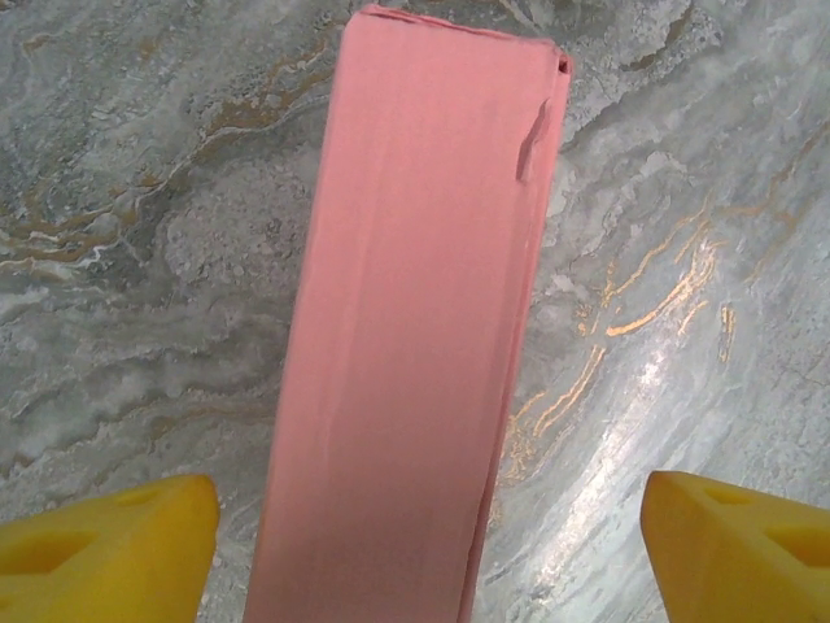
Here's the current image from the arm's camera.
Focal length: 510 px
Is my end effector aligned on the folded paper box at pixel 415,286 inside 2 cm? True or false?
false
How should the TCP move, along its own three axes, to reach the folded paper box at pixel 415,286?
0.3 cm to the left, 3.5 cm up, 1.9 cm forward
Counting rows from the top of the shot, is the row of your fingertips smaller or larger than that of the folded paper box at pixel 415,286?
larger
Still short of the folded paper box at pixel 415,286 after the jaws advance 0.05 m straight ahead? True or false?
false
